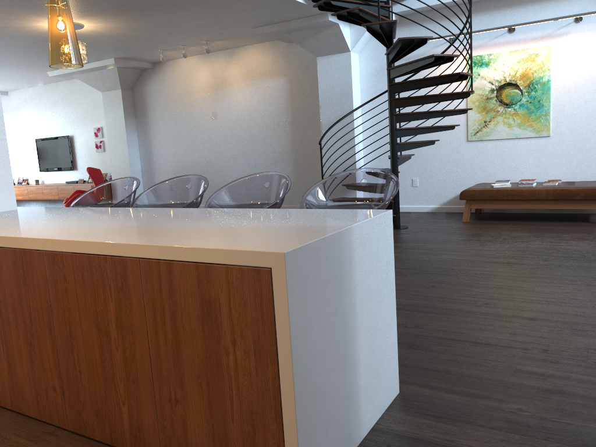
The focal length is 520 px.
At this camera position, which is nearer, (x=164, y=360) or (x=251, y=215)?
(x=164, y=360)

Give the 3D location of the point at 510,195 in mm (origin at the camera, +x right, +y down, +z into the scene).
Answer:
(2713, -360, 6583)

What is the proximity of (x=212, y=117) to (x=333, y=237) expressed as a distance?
8.61 meters

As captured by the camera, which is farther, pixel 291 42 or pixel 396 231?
pixel 291 42

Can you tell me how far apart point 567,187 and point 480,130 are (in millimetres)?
1643

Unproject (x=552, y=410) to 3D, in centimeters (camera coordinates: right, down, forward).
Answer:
(107, 78, 216)

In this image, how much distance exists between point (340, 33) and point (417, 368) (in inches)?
246

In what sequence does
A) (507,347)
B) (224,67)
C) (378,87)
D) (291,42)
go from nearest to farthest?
(507,347) < (378,87) < (291,42) < (224,67)

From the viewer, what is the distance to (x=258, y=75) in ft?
30.4

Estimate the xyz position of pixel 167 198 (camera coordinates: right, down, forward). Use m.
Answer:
(-0.89, -0.17, 3.53)

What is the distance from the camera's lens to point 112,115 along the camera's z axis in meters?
10.9

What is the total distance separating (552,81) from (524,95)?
0.37 meters

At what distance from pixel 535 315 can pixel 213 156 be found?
7741 mm

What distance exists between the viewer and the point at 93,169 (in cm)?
1004

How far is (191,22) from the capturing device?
291 inches

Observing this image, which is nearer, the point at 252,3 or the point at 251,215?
the point at 251,215

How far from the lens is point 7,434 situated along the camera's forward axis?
2260 mm

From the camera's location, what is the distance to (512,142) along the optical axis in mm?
7319

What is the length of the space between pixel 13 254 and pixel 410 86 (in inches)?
204

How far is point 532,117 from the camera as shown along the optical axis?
713cm

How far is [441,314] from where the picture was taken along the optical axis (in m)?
3.42

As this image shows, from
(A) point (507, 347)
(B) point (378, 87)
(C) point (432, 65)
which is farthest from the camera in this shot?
(B) point (378, 87)

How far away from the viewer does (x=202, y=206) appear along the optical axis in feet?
34.2
